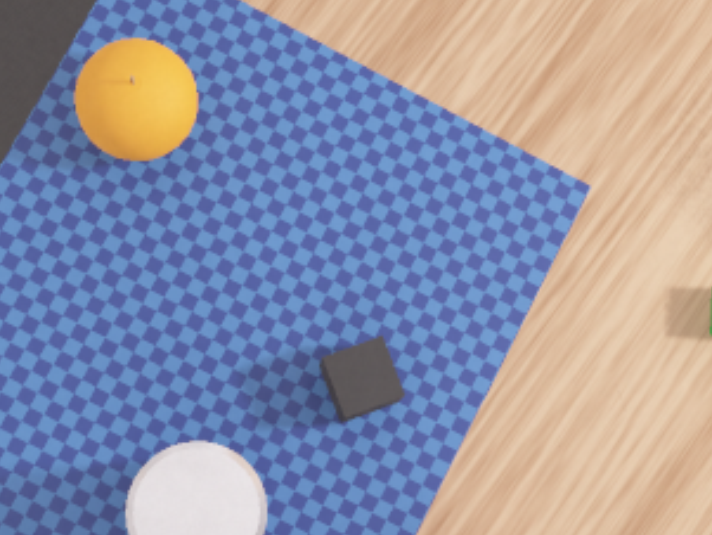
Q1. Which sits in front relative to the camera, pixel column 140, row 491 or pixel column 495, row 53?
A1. Pixel column 140, row 491

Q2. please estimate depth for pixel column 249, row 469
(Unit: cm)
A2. 81 centimeters

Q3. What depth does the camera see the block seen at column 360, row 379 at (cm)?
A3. 89 centimeters

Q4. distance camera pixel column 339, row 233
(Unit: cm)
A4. 95 centimeters

